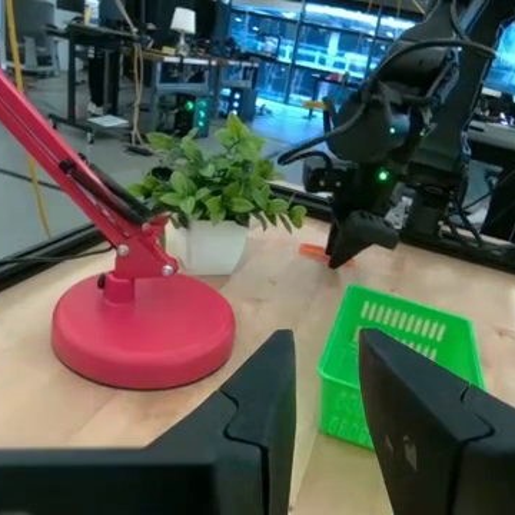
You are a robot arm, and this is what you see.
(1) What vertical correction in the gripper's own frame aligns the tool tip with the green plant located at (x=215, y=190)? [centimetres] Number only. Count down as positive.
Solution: 3.1
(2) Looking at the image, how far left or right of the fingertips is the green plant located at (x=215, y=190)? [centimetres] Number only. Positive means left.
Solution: 7.4
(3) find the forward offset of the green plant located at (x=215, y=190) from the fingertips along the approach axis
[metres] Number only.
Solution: 0.339
